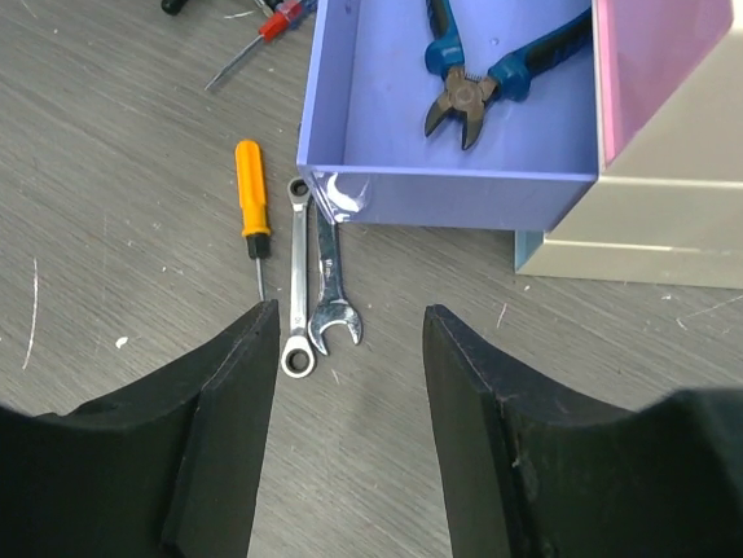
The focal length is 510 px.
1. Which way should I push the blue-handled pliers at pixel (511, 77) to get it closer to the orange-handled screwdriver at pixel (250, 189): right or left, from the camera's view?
Left.
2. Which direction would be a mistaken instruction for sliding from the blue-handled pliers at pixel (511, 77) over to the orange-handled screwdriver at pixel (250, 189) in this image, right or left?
Right.
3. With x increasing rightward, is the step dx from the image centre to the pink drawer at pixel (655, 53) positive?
Yes.
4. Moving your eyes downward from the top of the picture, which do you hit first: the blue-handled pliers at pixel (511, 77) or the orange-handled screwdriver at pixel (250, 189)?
The blue-handled pliers.
